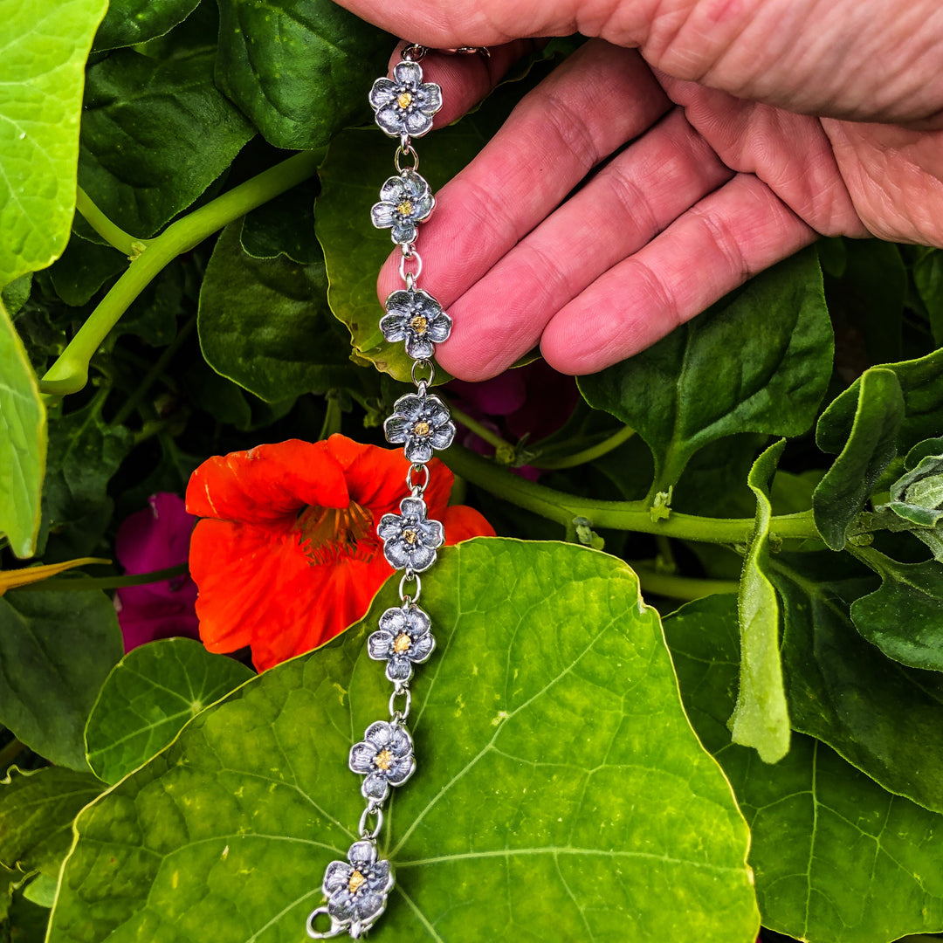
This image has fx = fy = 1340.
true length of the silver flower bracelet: 17 cm.
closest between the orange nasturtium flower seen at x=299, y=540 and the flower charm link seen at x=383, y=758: The flower charm link.
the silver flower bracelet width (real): 1 cm.
